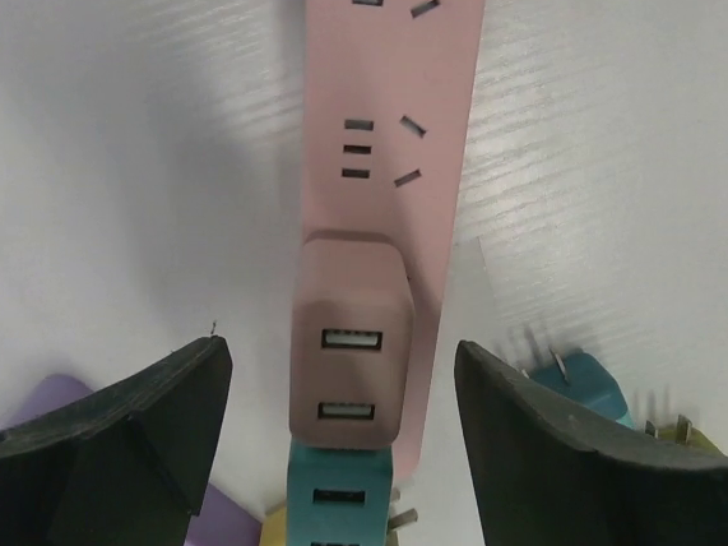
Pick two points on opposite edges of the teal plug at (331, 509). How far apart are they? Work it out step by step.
Physical size ~ 2.4 cm
Edges: (287, 505), (387, 514)
Size in pixels = sqrt((387 - 287)**2 + (514 - 505)**2) = 100 px
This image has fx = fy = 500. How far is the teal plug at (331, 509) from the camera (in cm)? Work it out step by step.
Distance = focal length * physical size / size in pixels = 500 * 2.4 / 100 = 12.0 cm
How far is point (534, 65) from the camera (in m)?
0.152
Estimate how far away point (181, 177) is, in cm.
15.9
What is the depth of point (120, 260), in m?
0.168
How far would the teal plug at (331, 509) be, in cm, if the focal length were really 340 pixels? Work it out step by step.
Distance = focal length * physical size / size in pixels = 340 * 2.4 / 100 = 8.2 cm
